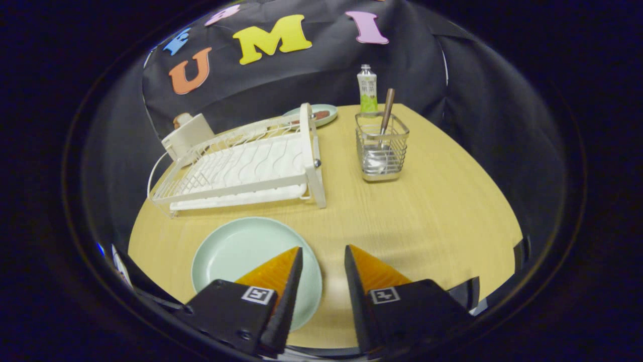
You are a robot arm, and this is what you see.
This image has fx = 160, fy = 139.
which nearer the pale green plate at pixel (241, 253) or the green label at pixel (367, 91):
the pale green plate
which nearer the white dish rack at pixel (241, 169) or the surface at (247, 183):
the surface at (247, 183)
which nearer the wooden table at pixel (426, 211) or the surface at (382, 183):
the wooden table at pixel (426, 211)
which nearer the surface at (226, 279) or the surface at (210, 189):
the surface at (226, 279)
which nearer the surface at (334, 247) or the surface at (281, 256):
the surface at (281, 256)
